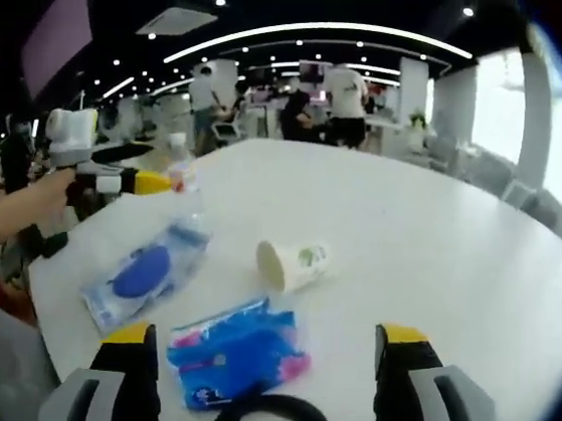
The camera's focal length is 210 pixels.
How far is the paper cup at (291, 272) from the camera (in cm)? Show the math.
Real size ~ 5.1 cm
Endpoints: (291, 291), (293, 246)
Apparent size = sqrt((293 - 291)**2 + (291 - 246)**2) = 45 px
Distance from the camera = focal length * real size / apparent size = 210 * 5.1 / 45 = 23.8 cm
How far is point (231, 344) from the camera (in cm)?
17.7
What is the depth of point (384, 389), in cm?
6.1
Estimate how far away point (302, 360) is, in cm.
17.1
